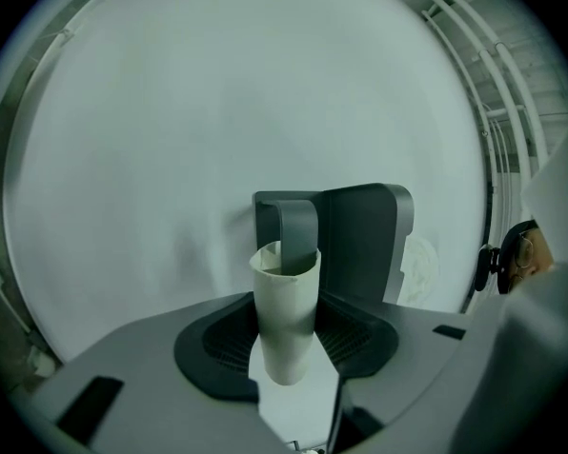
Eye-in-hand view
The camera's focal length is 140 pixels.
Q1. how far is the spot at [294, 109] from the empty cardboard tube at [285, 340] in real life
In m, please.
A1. roughly 0.20 meters

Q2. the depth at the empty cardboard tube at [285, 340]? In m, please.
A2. roughly 0.07 meters

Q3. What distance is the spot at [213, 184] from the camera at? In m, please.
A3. roughly 0.12 meters

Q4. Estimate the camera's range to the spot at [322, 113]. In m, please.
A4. roughly 0.14 meters

